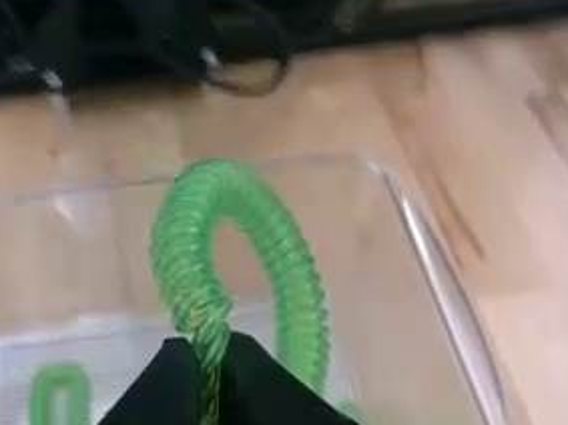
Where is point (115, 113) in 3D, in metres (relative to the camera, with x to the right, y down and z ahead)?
(-0.115, -0.068, 0.437)

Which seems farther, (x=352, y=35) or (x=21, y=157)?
(x=352, y=35)

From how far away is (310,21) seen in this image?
0.469 metres

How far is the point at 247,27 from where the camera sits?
0.465 m

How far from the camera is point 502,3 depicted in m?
0.520

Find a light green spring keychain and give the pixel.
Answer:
(249, 259)

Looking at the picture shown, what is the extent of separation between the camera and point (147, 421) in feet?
0.226

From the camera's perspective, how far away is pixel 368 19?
0.487m

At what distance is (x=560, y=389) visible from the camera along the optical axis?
357mm

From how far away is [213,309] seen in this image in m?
0.106

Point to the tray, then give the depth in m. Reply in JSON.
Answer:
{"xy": [444, 337], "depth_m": 0.366}

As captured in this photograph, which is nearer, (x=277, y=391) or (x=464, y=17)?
(x=277, y=391)

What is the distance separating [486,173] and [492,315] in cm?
10.1

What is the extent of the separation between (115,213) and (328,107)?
165 mm

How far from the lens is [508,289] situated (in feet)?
1.277

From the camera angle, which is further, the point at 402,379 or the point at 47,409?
the point at 402,379

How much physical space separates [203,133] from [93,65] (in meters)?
0.090

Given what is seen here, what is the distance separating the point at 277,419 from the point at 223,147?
363 millimetres

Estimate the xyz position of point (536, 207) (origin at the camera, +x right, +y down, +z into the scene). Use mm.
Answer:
(147, -2, 427)
